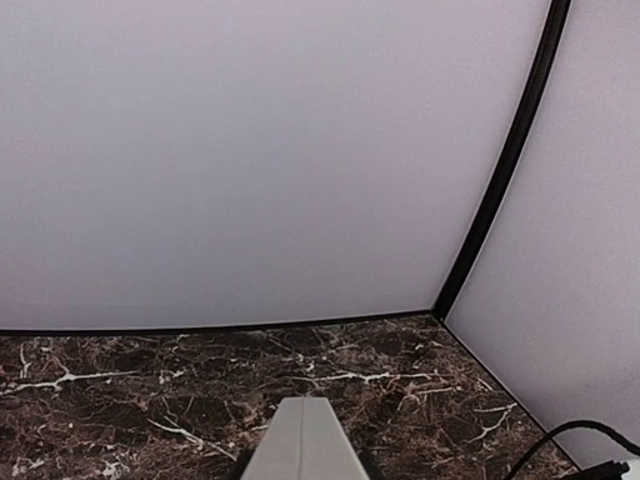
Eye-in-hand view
How far into the scene is the surface at x=248, y=410, counting from the camera?
about 56.7 cm
The surface at x=198, y=110 and the surface at x=576, y=234: which of them is farther from the lens?
the surface at x=576, y=234
Pick the nearer of the surface at x=79, y=315 and the surface at x=543, y=410.
the surface at x=79, y=315
Guess how far the surface at x=496, y=399 is from the lens.
about 73.4 cm
How far would I have to move to get from the surface at x=339, y=136 to the surface at x=248, y=410 in a straight line?
about 43.5 cm
Estimate depth: the surface at x=339, y=136.
about 66.4 cm
